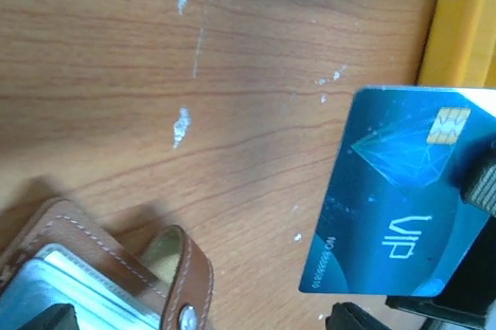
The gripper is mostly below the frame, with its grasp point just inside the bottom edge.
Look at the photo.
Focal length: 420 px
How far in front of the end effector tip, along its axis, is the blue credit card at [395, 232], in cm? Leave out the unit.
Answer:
4.2
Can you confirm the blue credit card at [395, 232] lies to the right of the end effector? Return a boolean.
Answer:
True
